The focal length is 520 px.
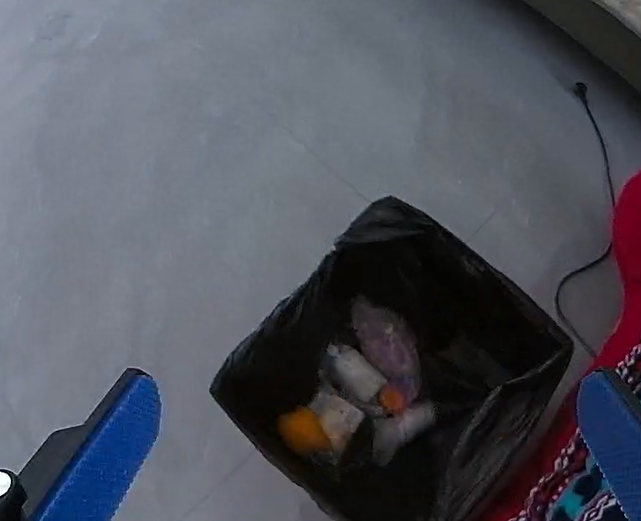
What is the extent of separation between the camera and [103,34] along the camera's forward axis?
1.032 m

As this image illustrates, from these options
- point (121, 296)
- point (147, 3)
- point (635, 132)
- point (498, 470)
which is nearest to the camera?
point (498, 470)

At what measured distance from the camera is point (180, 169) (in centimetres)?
90.0

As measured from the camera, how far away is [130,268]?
0.837 metres

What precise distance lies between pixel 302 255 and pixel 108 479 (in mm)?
753

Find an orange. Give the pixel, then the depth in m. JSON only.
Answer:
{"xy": [300, 431], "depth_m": 0.673}

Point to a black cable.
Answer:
[607, 159]

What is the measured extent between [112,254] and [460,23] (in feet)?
2.770

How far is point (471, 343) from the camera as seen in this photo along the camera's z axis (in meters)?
0.683

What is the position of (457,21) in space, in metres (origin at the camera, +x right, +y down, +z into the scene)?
(0.289, -0.520, 1.010)

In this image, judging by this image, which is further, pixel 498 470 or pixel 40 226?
pixel 40 226

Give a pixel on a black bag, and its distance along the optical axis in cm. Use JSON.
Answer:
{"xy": [453, 497], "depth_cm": 51.4}

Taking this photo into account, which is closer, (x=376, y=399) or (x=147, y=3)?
(x=376, y=399)

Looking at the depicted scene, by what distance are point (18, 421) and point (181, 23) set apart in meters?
0.864

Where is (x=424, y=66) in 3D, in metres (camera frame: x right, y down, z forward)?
(0.204, -0.388, 0.969)

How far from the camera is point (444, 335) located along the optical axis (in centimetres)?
72.1

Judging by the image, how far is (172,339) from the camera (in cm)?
79.5

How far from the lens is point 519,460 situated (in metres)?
0.620

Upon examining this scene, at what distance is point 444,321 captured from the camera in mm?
700

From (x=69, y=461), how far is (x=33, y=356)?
0.854 metres
